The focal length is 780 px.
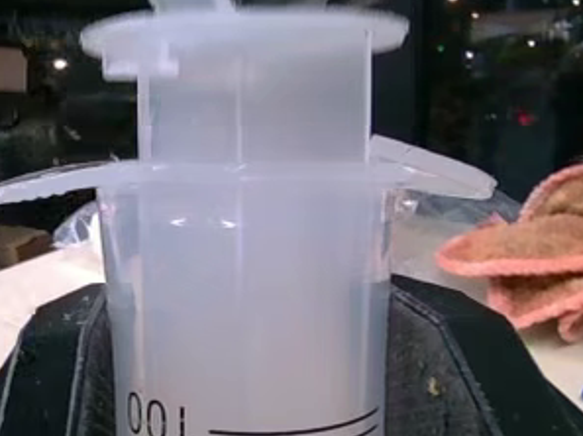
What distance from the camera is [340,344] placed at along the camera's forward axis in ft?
0.28

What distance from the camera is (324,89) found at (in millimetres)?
88

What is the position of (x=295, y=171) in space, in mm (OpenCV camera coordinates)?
(0, -5, 83)

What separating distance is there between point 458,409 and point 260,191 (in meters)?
0.03

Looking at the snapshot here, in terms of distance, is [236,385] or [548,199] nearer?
[236,385]

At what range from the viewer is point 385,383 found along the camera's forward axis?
9.4 cm

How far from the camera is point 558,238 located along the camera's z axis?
0.57 m

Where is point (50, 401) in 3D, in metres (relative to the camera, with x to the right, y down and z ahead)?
(-0.023, 0.017, 0.070)

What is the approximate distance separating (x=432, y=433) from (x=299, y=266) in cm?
2.2

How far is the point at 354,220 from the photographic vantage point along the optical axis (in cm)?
8.6

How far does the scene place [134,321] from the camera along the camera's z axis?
0.09m

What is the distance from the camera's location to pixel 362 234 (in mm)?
87

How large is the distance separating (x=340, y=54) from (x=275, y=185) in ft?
0.06

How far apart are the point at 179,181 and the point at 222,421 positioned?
0.087ft

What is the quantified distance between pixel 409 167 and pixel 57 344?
0.04m

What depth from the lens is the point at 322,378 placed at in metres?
0.09

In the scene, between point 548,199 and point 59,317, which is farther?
point 548,199

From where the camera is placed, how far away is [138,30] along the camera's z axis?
86 millimetres

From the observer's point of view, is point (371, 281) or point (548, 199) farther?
point (548, 199)

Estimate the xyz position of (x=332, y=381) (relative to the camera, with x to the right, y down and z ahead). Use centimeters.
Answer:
(0.4, 1.8, 8.6)
